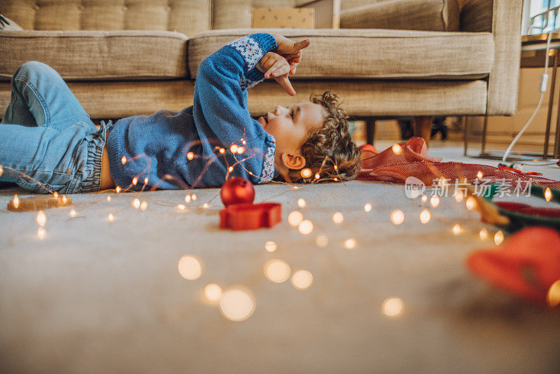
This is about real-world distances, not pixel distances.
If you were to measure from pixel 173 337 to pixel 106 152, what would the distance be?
78cm

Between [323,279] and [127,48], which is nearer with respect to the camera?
[323,279]

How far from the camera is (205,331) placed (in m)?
0.27

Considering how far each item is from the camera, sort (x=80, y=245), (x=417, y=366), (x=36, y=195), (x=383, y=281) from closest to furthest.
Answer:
(x=417, y=366)
(x=383, y=281)
(x=80, y=245)
(x=36, y=195)

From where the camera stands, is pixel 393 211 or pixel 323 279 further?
pixel 393 211

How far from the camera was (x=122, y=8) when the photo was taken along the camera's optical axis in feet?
6.91

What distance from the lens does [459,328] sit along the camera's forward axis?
27 cm

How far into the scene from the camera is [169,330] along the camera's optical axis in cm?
28

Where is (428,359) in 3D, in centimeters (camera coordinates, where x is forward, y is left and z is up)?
(24, -11, -12)

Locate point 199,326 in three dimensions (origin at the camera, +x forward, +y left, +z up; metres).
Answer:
(0.28, 0.07, -0.12)

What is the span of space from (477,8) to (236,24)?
1346 millimetres

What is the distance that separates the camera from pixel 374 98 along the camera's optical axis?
1462mm

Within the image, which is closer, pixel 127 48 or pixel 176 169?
pixel 176 169

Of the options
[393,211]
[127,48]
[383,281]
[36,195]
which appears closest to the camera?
[383,281]

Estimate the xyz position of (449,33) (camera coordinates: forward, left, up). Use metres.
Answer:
(1.40, -0.71, 0.64)

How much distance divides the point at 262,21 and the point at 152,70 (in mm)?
839

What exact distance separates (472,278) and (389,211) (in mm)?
275

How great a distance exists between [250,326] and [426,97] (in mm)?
1458

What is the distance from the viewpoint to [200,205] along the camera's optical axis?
2.27 ft

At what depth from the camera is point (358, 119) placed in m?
1.97

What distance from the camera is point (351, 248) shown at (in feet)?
1.43

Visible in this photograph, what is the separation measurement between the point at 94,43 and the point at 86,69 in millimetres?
107

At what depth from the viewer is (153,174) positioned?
0.89 m
